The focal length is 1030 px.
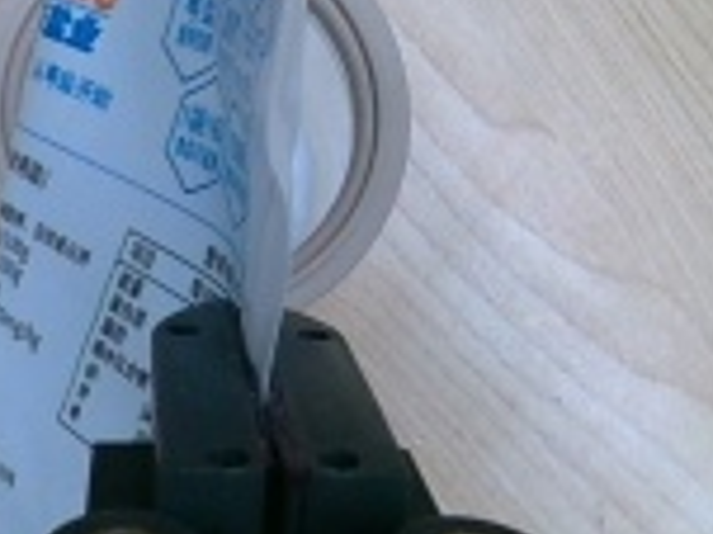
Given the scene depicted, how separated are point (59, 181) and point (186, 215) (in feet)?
0.066

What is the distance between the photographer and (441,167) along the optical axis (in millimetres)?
292

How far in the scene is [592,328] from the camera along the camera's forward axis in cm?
30.1

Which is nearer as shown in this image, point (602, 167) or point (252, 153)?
point (252, 153)

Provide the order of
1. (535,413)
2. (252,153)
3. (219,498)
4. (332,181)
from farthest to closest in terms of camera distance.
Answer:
(535,413) → (332,181) → (252,153) → (219,498)

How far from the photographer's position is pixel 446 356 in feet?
0.947

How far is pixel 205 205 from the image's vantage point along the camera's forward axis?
0.125 meters

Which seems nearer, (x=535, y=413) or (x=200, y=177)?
(x=200, y=177)

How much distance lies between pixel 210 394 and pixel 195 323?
0.025m

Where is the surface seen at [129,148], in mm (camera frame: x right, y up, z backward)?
(-28, 15, -127)

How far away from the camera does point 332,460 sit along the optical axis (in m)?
0.083

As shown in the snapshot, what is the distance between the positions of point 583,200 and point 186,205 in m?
0.195

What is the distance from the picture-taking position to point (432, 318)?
0.288 metres

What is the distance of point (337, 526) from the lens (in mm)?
80

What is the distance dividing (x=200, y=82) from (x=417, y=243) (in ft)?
0.558

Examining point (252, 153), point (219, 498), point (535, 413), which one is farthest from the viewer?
point (535, 413)

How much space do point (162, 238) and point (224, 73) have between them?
0.022m

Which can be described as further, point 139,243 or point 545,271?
point 545,271

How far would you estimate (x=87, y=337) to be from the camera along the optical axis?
132 mm

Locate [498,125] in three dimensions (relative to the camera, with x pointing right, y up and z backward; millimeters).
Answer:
(37, 38, -297)

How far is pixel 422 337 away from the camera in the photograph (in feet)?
0.942

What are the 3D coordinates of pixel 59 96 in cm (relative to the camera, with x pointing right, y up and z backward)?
(-3.9, 2.2, -13.2)

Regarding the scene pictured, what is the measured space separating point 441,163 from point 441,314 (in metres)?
0.041
